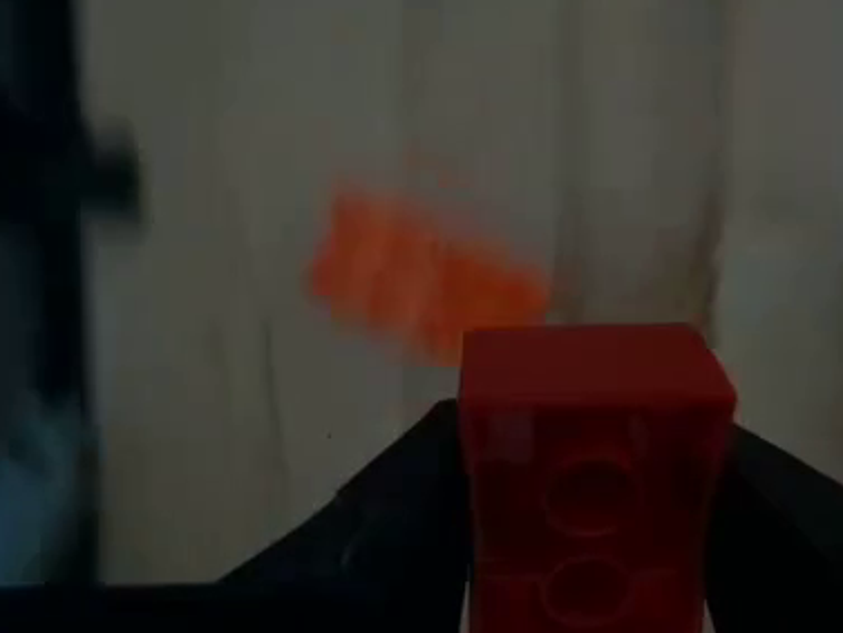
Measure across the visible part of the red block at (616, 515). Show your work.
Real span ~ 2.8 cm
Edges: (472, 515), (707, 515)
Span in pixels = 707 - 472 = 235 px
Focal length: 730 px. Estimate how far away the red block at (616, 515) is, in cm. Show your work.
Depth = focal length * real span / span in pixels = 730 * 2.8 / 235 = 8.7 cm
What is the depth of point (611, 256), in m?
0.206
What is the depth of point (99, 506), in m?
0.229
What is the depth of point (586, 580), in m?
0.091
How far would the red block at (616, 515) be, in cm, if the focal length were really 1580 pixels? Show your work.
Depth = focal length * real span / span in pixels = 1580 * 2.8 / 235 = 18.8 cm
